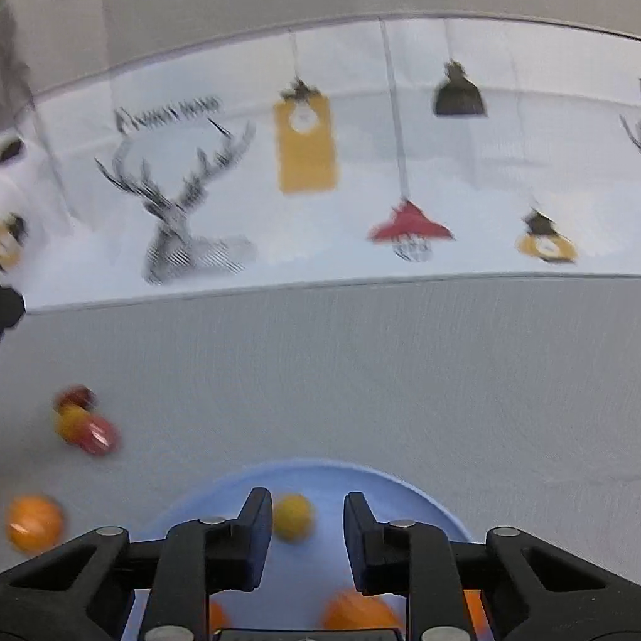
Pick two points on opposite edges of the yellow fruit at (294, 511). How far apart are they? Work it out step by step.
Real size ≈ 2.8 cm
Opposite edges: (294, 493), (294, 542)
Apparent size = 542 − 493 = 49 px
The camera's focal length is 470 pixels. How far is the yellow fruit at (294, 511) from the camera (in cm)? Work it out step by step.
Depth = focal length × real size ÷ apparent size = 470 × 2.8 ÷ 49 = 26.9 cm
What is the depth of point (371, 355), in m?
0.350
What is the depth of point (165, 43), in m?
0.411
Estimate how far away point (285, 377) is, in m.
0.349
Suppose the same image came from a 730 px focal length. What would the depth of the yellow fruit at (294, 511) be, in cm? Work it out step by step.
Depth = focal length × real size ÷ apparent size = 730 × 2.8 ÷ 49 = 41.7 cm
